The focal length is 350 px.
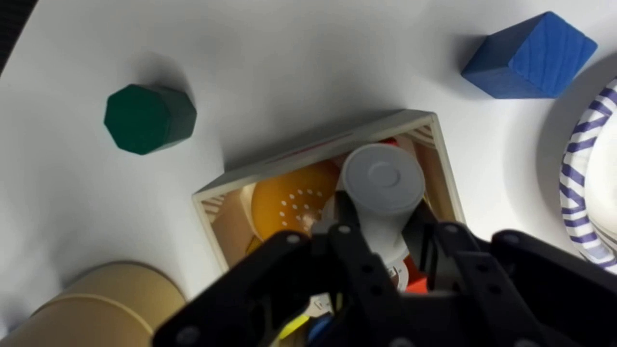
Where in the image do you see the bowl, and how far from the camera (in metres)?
(572, 180), 0.221 metres

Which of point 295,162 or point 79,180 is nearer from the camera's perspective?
point 295,162

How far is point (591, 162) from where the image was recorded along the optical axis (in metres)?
0.23

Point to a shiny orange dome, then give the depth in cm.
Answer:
[292, 200], 21.9 cm

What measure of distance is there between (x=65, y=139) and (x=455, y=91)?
0.26 meters

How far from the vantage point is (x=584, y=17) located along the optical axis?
0.706 feet

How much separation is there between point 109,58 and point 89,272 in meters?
0.15

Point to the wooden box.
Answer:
(269, 164)

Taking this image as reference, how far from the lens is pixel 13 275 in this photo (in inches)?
10.34

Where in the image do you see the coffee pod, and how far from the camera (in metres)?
[384, 176], 0.154 metres

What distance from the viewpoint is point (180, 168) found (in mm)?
243

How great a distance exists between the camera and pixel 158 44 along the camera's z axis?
225 millimetres

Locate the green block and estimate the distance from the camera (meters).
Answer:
[150,120], 0.189 meters

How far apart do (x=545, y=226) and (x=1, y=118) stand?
37.7 centimetres

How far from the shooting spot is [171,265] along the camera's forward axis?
25.8 cm

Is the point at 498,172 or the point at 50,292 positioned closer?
the point at 498,172

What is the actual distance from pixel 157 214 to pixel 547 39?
0.826 ft

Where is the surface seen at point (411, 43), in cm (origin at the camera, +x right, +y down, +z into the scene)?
(6.3, -8.3, 22.1)

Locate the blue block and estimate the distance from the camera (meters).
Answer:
(535, 60), 0.166 meters

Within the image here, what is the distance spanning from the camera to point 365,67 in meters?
0.23

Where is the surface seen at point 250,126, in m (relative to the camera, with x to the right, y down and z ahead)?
(-0.041, -0.032, 0.236)

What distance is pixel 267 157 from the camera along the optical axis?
0.787 ft
